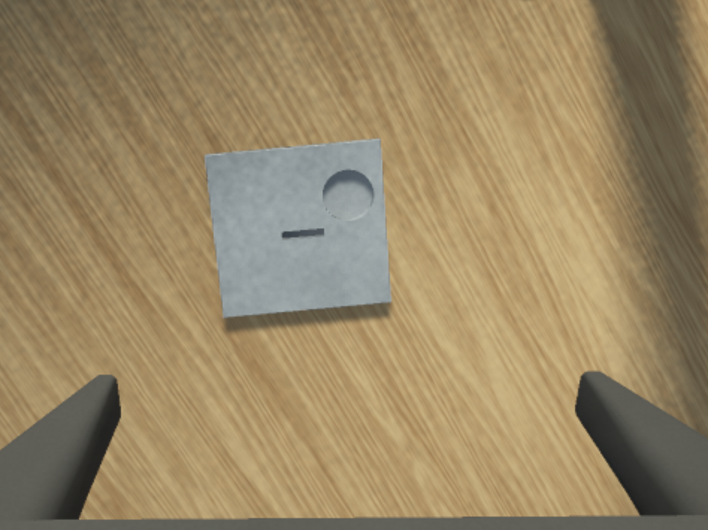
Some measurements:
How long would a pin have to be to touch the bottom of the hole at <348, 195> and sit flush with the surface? 0.7 cm
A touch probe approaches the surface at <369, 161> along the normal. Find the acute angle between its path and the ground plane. 90°
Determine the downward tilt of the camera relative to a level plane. 75°
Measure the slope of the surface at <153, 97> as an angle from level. 0°
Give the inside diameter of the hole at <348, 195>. 2.9 cm
